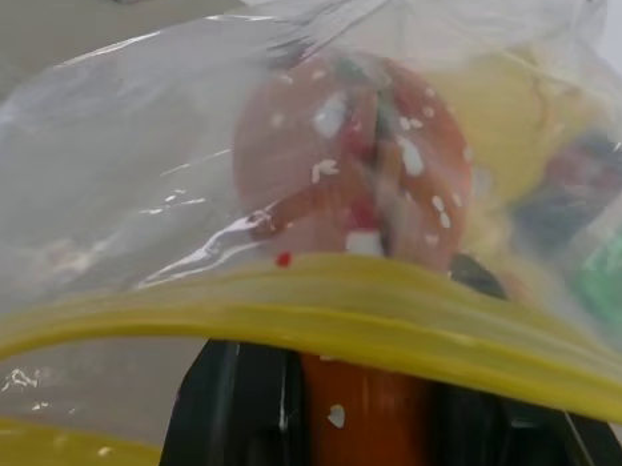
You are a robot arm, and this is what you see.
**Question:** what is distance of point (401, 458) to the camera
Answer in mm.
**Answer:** 69mm.

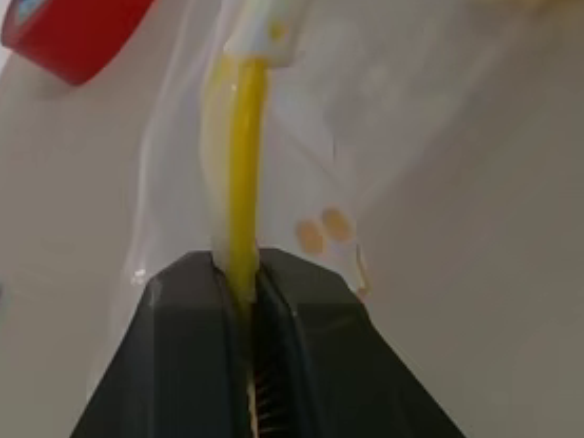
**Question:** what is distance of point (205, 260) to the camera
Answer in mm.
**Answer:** 89mm.

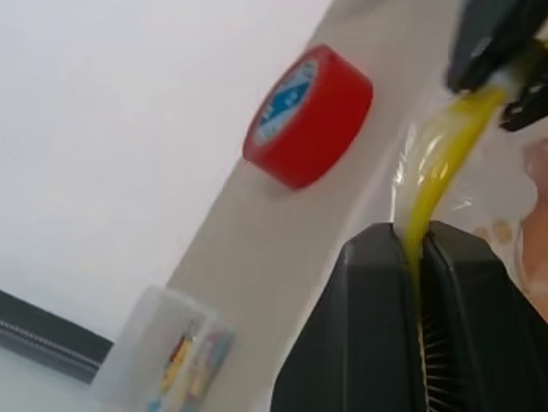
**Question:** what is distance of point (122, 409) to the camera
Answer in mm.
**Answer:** 449mm.

